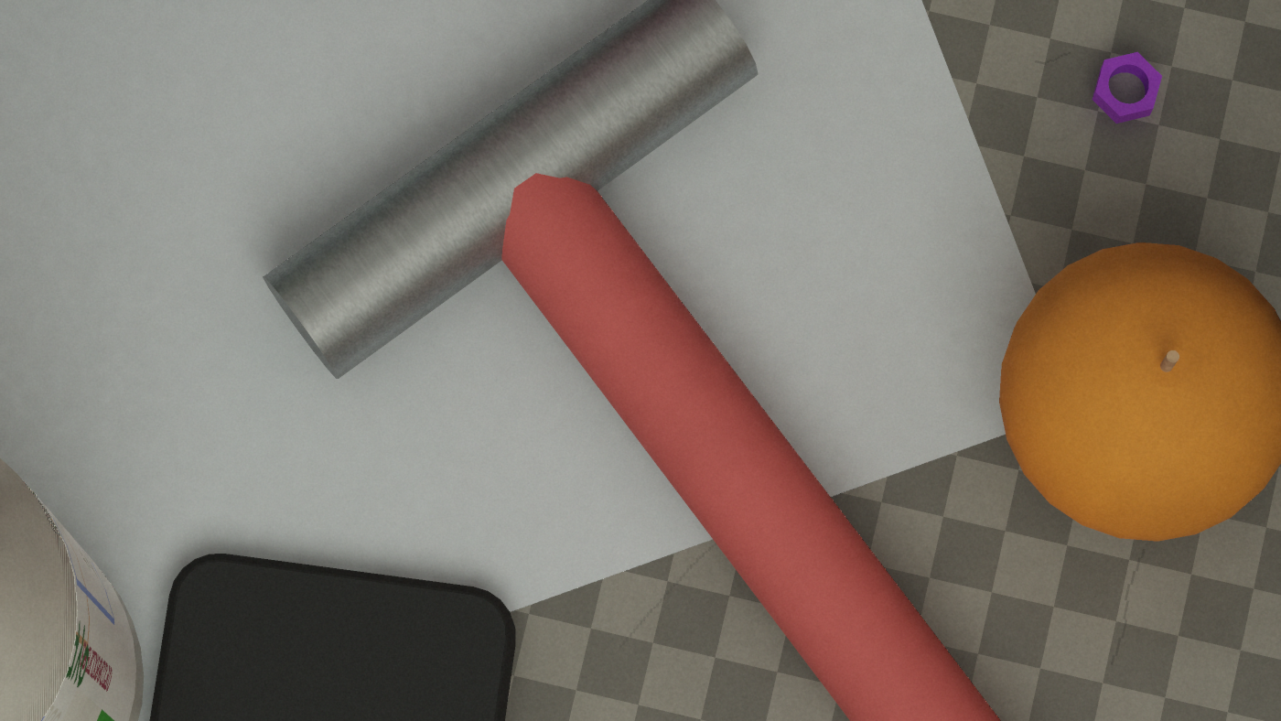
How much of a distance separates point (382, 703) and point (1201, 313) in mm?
187

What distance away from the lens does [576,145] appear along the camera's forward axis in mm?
887

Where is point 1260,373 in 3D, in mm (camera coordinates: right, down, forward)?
(124, 3, 853)

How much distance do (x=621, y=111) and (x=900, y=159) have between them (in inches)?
2.57

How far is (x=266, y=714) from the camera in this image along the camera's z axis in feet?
2.893

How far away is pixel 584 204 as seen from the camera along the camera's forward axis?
0.887 metres

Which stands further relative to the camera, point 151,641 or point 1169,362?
point 151,641

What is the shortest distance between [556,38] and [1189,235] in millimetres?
142

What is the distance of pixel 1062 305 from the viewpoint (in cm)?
86.0

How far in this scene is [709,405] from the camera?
0.877 metres

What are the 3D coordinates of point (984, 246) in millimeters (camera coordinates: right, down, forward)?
(73, -24, 910)

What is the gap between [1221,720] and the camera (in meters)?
0.891

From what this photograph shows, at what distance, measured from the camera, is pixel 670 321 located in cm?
88.2

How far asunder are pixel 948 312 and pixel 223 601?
16.5 centimetres

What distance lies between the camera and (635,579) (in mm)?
896

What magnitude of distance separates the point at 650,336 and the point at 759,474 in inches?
1.44

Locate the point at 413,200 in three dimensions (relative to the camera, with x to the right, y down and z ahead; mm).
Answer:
(-47, -33, 885)

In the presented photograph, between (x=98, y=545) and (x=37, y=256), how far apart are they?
6.4 cm

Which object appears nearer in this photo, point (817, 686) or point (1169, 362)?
point (1169, 362)

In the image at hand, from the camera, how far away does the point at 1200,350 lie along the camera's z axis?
33.41 inches
